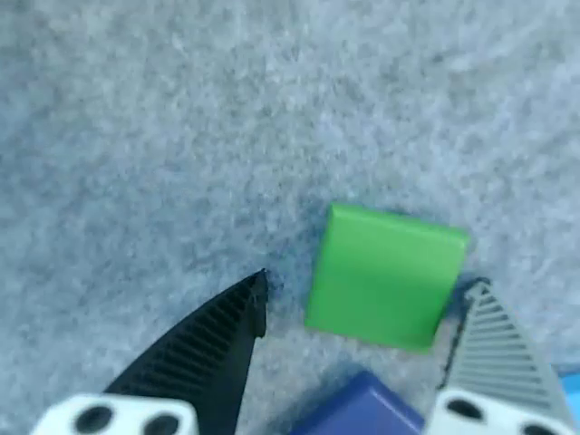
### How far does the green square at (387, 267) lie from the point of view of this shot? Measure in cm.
The green square at (387, 267) sits about 10.4 centimetres away.

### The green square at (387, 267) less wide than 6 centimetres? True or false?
true

